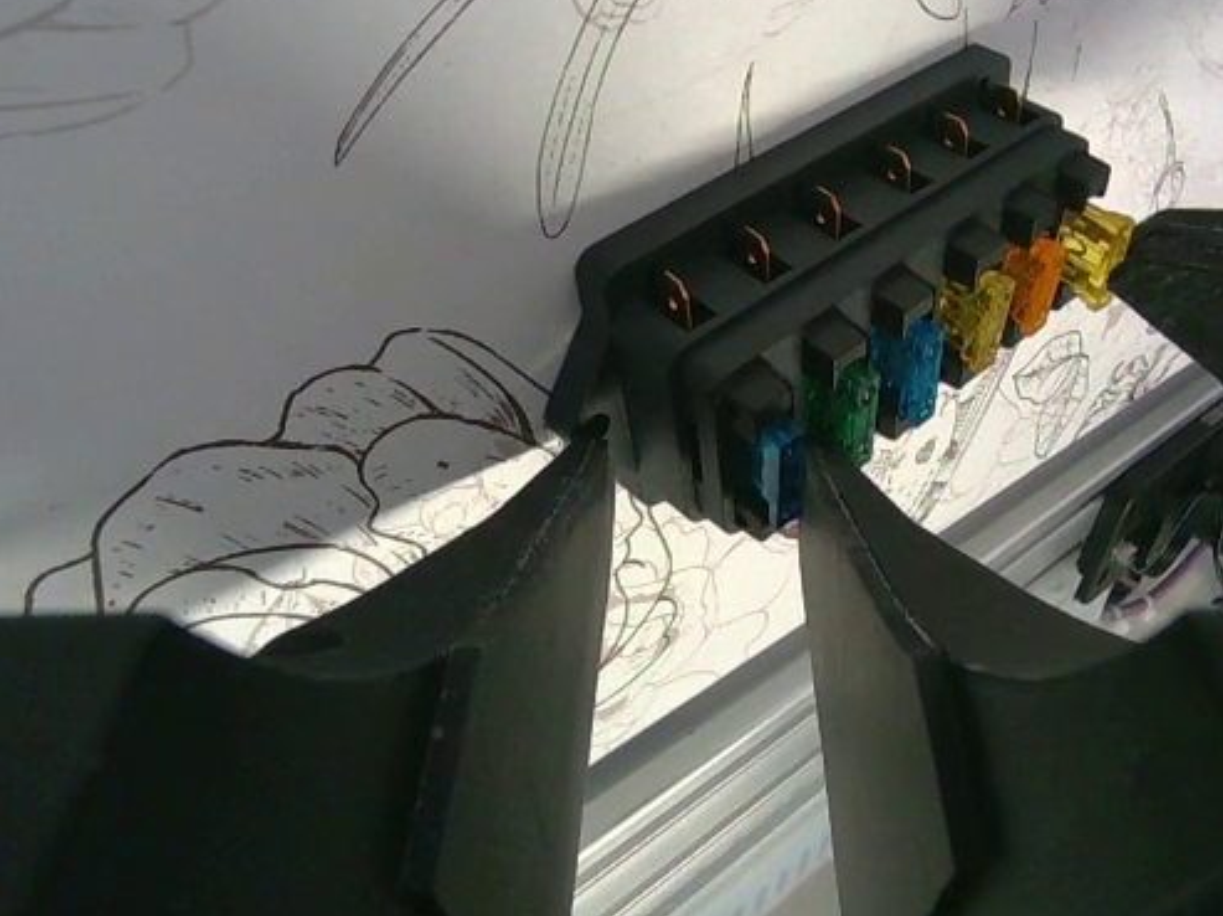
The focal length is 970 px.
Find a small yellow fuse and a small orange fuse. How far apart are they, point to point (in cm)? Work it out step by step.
Small yellow fuse: pixel (1095, 234), depth ≈ 17.0 cm
Small orange fuse: pixel (1035, 266), depth ≈ 16.7 cm
Gap across the image ≈ 1.3 cm
Depth gap = 17.0 - 16.7 = 0.3 cm
Distance = sqrt(gap across the image^2 + depth gap^2) = sqrt(1.3^2 + 0.3^2) = 1.3 cm
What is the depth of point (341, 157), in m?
0.109
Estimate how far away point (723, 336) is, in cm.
13.8
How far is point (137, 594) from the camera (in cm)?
11.9
